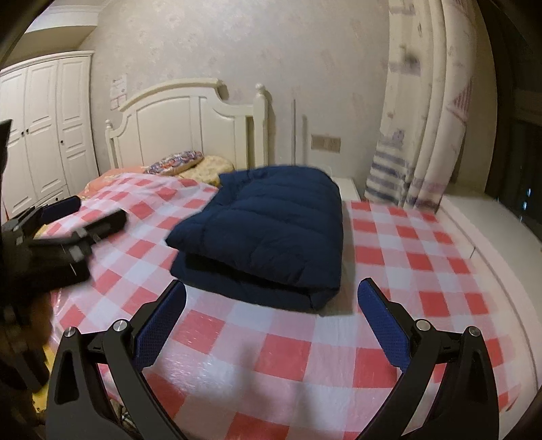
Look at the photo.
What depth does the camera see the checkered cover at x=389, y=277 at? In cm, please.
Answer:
31.0
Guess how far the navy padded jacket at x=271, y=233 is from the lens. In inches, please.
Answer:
10.5
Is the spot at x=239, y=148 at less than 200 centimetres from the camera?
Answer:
Yes.
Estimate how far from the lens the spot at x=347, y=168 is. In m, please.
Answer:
1.168
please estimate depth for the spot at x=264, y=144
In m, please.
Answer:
1.181
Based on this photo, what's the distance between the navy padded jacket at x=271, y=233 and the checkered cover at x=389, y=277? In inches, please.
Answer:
8.8
